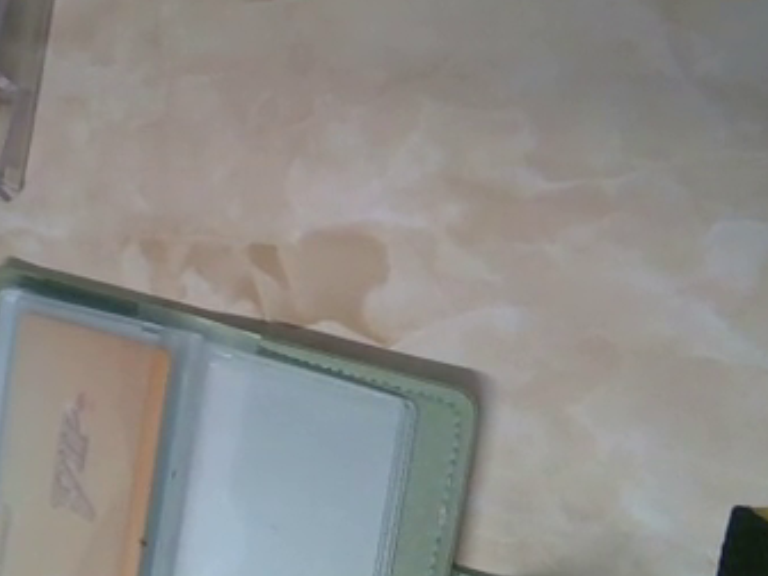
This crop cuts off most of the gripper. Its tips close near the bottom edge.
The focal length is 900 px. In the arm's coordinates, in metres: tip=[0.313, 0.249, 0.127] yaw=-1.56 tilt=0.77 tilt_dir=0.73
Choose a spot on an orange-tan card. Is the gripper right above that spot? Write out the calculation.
Orange-tan card: at (76, 490)
Going straight down, the gripper lands at: (575, 422)
Gap right in the image: about -0.133 m
Gap up in the image: about -0.026 m
Image right, in the arm's axes = (cos(yaw), sin(yaw)) = (cos(-1.56), sin(-1.56)) = (0.011, -1.000)
Image up, in the arm's axes = (-sin(yaw), cos(yaw)) = (1.000, 0.011)
Move = gap right * image right + gap up * image up = -0.133 * (0.011, -1.000) + (-0.026) * (1.000, 0.011) = (-0.027, 0.133) m
Target = tip + move = (0.313, 0.249) + (-0.027, 0.133) = (0.286, 0.382) m
Distance to move = sqrt((-0.027)^2 + 0.133^2) = 0.136 m
Lined up (within 0.02 m)? 0.136 >= 0.02, so no
